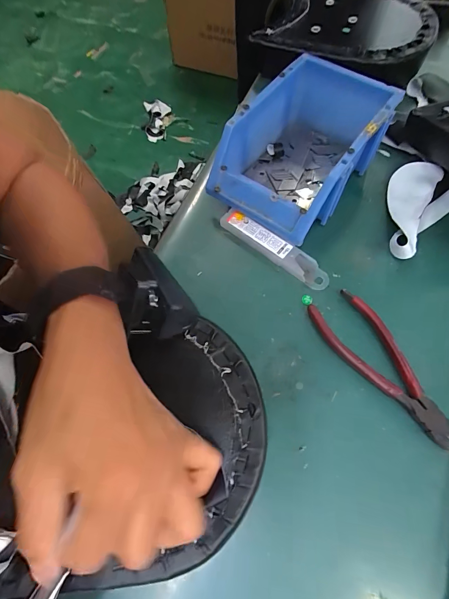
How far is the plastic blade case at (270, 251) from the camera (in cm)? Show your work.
Endpoints: (224, 213), (328, 284)
True size ≈ 12.9 cm
Size in pixels = √((328 - 224)² + (284 - 213)²) = 126 px
Focal length ≈ 310 px
Distance from the camera = focal length × true size / size in pixels = 310 × 12.9 / 126 = 31.7 cm
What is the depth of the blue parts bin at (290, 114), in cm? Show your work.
Endpoints: (344, 68), (251, 218)
True size ≈ 18.7 cm
Size in pixels = √((344 - 251)² + (218 - 68)²) = 176 px
Distance from the camera = focal length × true size / size in pixels = 310 × 18.7 / 176 = 32.9 cm
